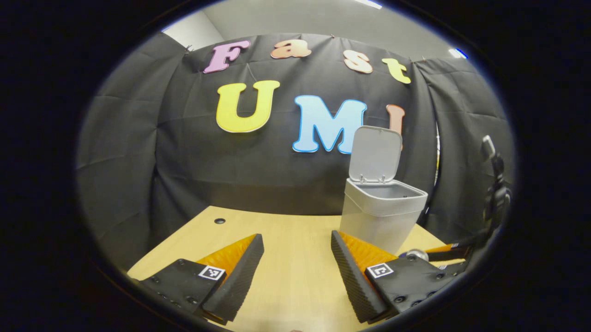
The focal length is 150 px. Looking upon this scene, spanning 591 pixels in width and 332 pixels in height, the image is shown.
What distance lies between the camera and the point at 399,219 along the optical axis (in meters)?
0.292

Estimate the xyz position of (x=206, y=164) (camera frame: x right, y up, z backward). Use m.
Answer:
(-0.453, 0.040, -0.670)

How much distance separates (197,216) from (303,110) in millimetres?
789

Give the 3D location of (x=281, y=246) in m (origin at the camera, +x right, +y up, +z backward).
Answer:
(-0.046, -0.312, -0.474)

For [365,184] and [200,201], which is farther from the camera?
[200,201]

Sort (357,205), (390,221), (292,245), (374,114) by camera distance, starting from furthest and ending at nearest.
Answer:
(374,114), (292,245), (357,205), (390,221)

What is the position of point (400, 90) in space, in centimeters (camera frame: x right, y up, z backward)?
(62.1, 53.7, -56.9)

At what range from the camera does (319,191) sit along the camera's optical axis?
0.735 m

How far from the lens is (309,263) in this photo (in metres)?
0.384

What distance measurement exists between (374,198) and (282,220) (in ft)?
1.601

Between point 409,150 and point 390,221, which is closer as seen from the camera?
point 390,221

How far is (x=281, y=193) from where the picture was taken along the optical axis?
2.386 feet

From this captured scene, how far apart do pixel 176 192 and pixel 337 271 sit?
940mm

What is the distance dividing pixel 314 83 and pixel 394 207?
27.66 inches

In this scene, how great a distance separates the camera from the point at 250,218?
666 millimetres

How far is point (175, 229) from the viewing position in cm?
72.8

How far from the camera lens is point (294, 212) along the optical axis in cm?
75.4

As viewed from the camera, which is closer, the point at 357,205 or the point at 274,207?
the point at 357,205

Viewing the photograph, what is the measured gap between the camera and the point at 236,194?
2.362 feet

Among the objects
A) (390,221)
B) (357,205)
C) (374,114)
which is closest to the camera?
(390,221)

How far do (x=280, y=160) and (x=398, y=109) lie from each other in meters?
0.725

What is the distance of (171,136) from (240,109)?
45.3cm

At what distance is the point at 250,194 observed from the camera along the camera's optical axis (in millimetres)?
724
